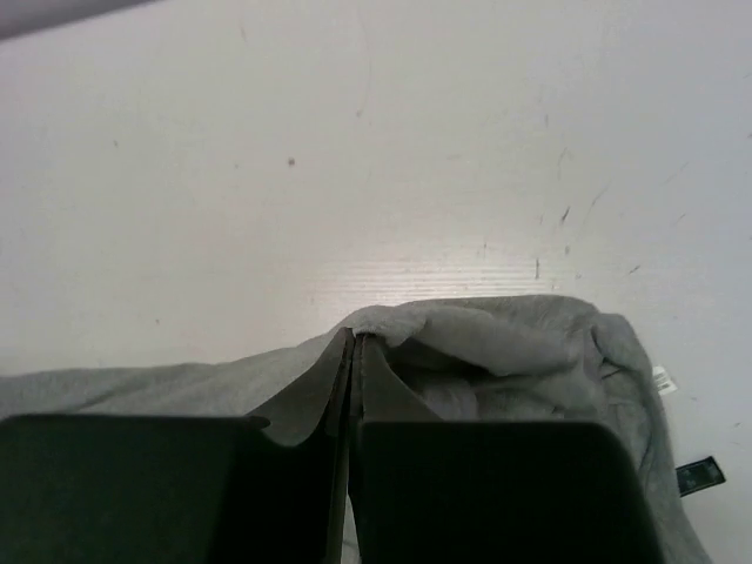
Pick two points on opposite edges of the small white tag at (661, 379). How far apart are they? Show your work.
Real span ≈ 1.9 cm
Edges: (655, 366), (669, 393)
Span in the image = √((669 − 655)² + (393 − 366)²) = 30 px
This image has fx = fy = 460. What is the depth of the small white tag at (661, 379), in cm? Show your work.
Depth = focal length × real span / span in the image = 460 × 1.9 / 30 = 29.1 cm
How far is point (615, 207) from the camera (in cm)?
32.7
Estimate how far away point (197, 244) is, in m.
0.418
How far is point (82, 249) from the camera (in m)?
0.456
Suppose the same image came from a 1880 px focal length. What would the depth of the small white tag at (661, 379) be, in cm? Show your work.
Depth = focal length × real span / span in the image = 1880 × 1.9 / 30 = 119.1 cm
